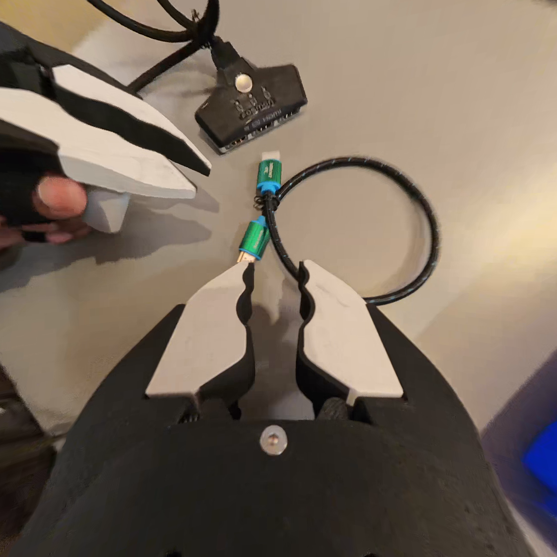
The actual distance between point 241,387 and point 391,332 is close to 5.4cm.
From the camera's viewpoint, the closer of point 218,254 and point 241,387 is point 241,387.
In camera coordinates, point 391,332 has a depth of 8.2cm.
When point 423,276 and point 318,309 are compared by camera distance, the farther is point 423,276.
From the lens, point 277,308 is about 18.1cm away.
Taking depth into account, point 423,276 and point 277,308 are 11.0cm apart.
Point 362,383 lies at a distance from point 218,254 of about 15.7cm.
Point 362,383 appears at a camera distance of 6.5cm.
